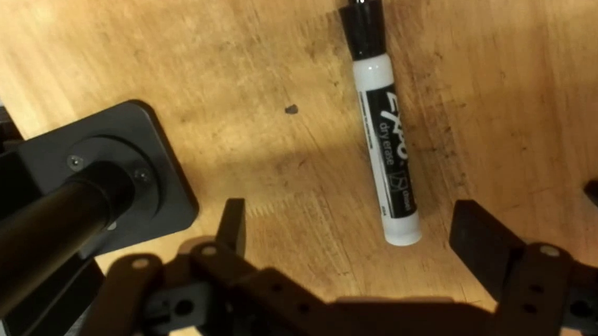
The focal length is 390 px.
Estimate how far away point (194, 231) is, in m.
0.225
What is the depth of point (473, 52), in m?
0.174
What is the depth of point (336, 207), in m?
0.208
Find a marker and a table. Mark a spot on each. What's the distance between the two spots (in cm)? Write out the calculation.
Marker: at (385, 135), depth ≈ 17.3 cm
Table: at (213, 47), depth ≈ 18.8 cm
Difference across the image ≈ 9.1 cm
Depth difference = 18.8 - 17.3 = 1.5 cm
Total distance = √(difference across the image² + depth difference²) = √(9.1² + 1.5²) = 9.2 cm
